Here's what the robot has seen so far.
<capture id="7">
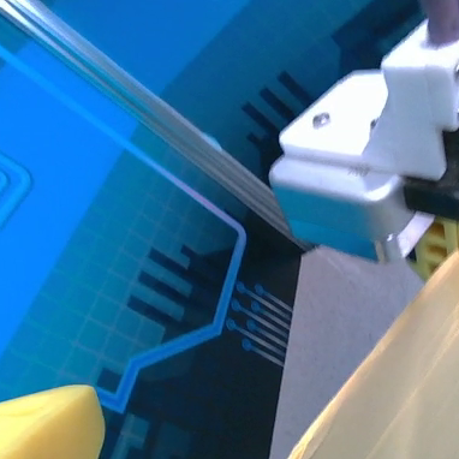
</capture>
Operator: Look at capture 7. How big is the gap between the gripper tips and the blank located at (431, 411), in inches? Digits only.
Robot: 4.5
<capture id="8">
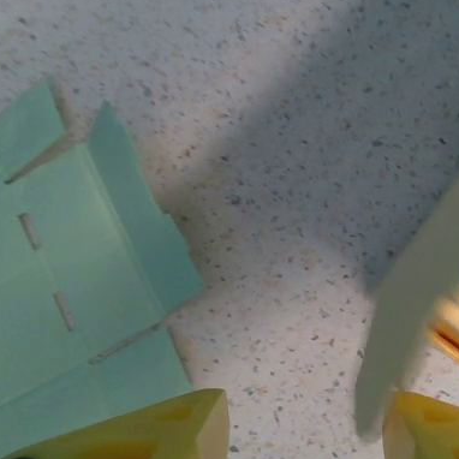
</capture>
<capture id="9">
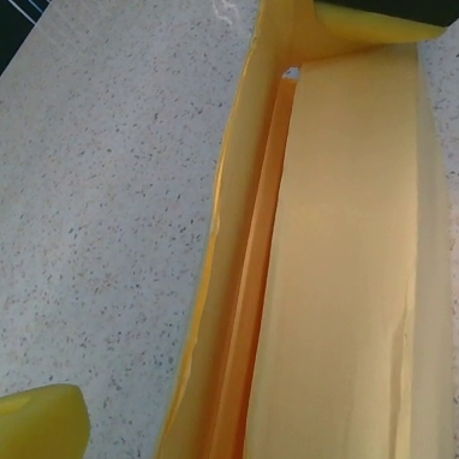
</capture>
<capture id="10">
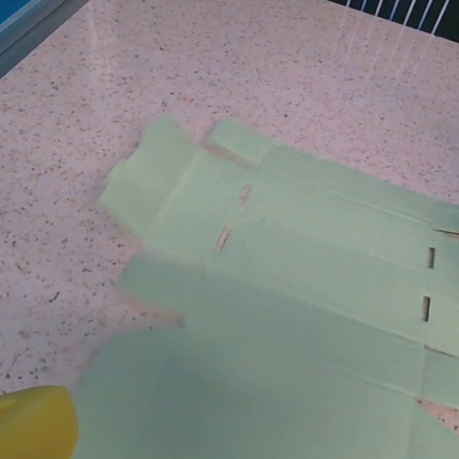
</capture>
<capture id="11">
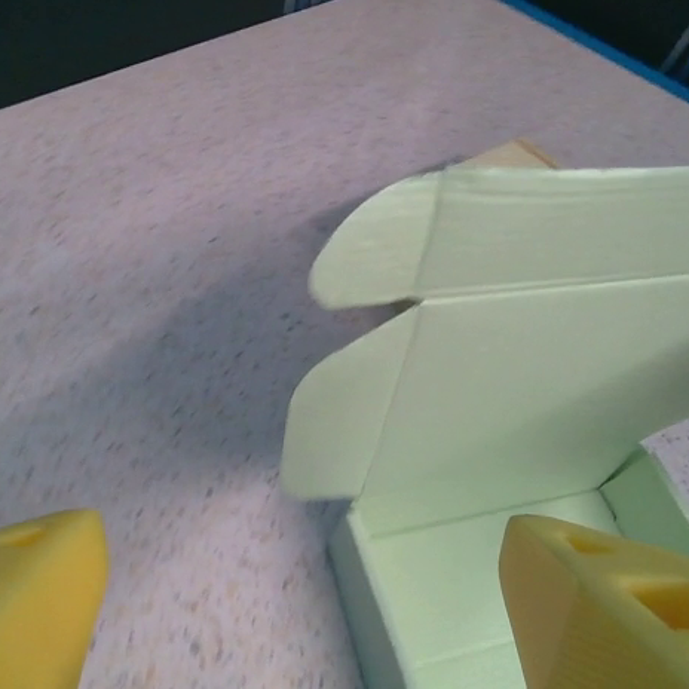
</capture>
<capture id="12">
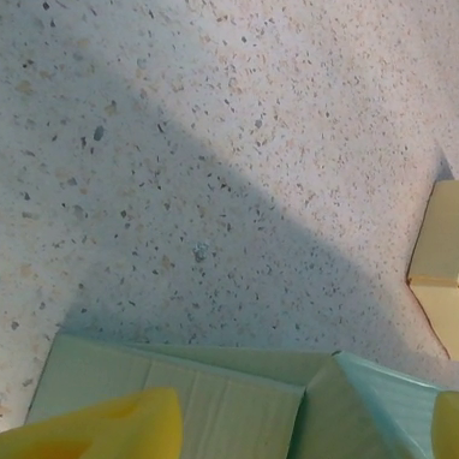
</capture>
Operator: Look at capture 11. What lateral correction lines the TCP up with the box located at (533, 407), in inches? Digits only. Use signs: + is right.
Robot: +3.4
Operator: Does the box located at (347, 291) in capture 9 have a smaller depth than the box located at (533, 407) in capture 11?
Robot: Yes.
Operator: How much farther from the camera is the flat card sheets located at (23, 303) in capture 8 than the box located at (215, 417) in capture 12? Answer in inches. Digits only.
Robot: 4.5
